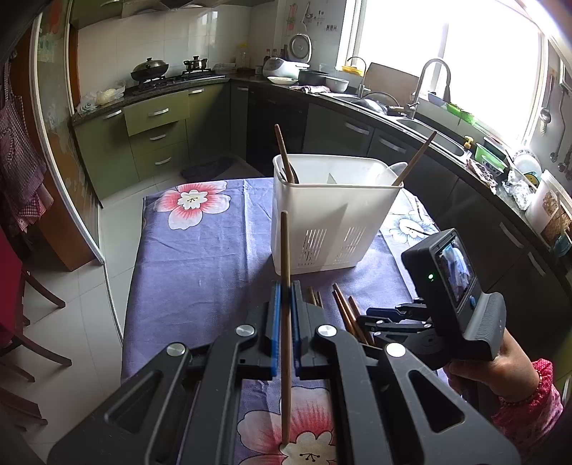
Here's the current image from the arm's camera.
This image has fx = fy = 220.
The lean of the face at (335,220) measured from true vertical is 3°.
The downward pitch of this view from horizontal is 46°.
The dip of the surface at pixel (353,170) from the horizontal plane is 71°.
